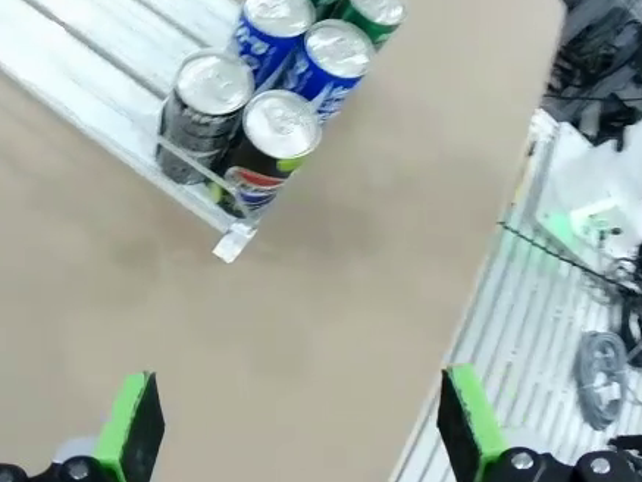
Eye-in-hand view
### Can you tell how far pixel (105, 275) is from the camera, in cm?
about 38.7cm

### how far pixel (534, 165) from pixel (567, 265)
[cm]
about 17.7cm

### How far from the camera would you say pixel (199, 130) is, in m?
about 0.345m

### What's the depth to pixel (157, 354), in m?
about 0.386m

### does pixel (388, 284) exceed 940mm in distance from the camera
no

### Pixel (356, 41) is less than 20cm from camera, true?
no

